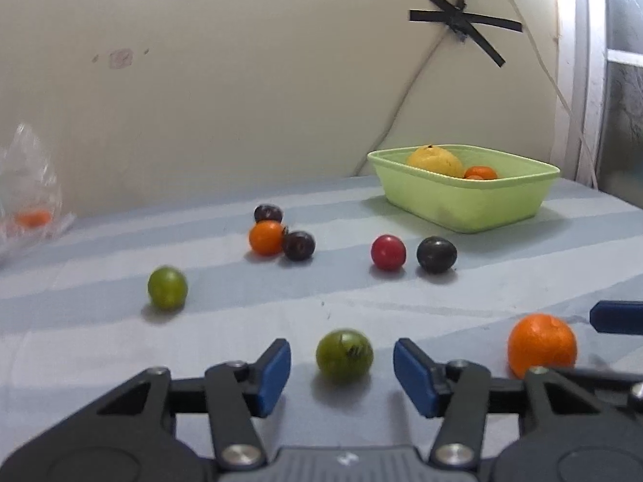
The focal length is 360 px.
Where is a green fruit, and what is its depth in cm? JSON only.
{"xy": [343, 354], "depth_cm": 15.6}
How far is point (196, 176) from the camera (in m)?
0.465
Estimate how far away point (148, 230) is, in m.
0.355
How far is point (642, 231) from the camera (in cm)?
32.0
